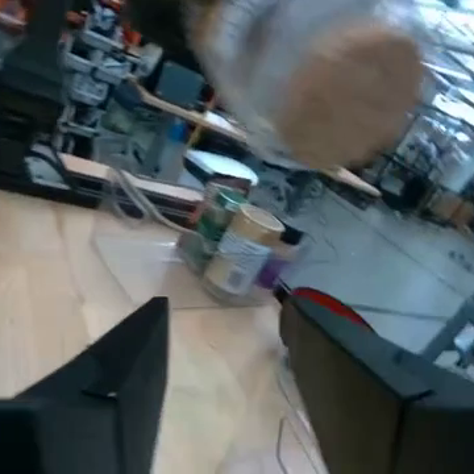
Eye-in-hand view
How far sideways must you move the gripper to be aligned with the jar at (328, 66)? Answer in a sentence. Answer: The off-center distance of the jar at (328, 66) from the gripper centerline is 1.5 cm to the right.
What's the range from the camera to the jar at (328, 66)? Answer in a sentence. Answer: The range from the camera to the jar at (328, 66) is 7.4 cm.
